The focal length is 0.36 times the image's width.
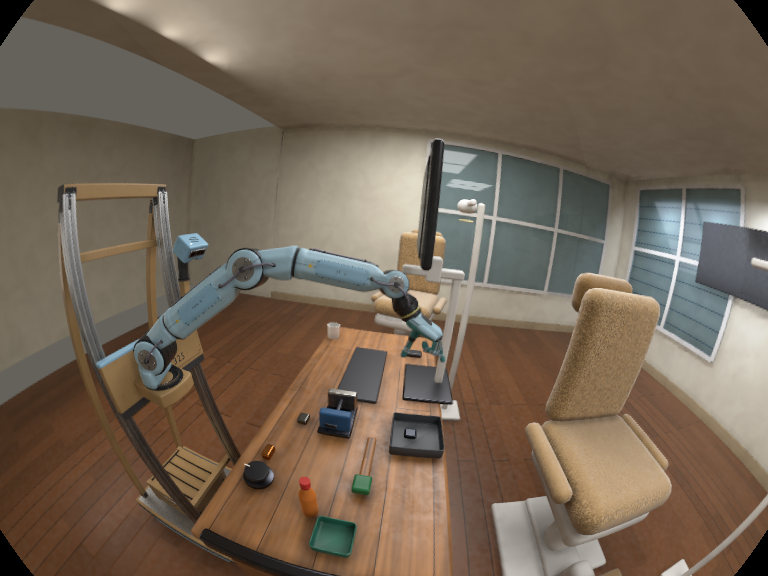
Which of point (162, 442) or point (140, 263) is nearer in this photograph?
point (162, 442)

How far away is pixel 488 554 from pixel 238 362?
9.406 feet

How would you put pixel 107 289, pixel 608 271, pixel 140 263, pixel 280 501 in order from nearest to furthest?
pixel 280 501, pixel 107 289, pixel 140 263, pixel 608 271

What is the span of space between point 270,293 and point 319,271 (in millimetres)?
4636

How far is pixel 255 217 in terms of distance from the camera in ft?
14.763

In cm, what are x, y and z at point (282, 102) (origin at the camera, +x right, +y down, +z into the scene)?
(-135.0, -246.7, 288.0)

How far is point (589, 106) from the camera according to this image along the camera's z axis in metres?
1.780

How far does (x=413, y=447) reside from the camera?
2.684 ft

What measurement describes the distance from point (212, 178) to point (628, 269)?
8110mm

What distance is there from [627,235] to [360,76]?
5168 mm

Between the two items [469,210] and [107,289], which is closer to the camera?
[469,210]

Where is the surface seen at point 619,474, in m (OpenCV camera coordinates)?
(0.999, 0.791, 0.650)

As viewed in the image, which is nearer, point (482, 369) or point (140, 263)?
point (482, 369)

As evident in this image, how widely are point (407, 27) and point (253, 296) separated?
15.865 feet

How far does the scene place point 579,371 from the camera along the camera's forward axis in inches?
38.86

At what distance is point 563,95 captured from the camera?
70.52 inches

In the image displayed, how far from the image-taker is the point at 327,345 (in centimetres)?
150.1

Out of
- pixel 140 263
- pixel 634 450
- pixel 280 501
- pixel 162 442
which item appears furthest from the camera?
pixel 140 263

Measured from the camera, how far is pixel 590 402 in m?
1.013

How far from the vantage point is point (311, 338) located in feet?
11.396

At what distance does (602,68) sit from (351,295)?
15.114 ft

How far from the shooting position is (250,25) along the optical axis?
1199mm

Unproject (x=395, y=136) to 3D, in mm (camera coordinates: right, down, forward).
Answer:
(186, -2448, 3953)
